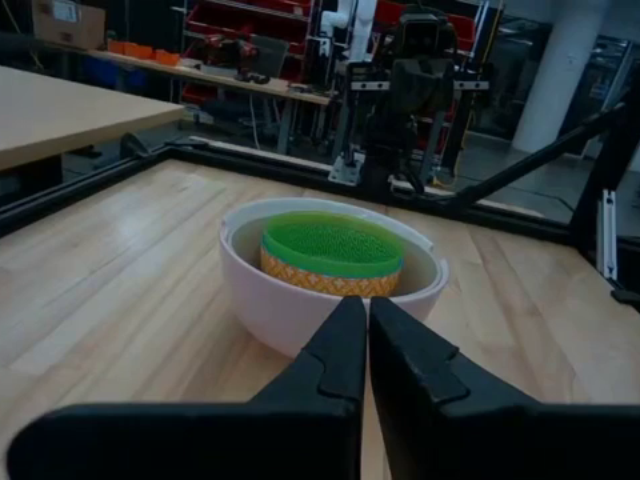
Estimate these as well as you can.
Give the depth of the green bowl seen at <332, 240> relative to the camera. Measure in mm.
397 mm.

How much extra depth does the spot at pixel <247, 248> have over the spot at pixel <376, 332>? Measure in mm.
265 mm.

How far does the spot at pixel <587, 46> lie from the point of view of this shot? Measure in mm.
4222 mm.

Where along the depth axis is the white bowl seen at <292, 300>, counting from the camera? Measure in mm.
283 mm.

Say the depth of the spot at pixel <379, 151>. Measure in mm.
725 mm.

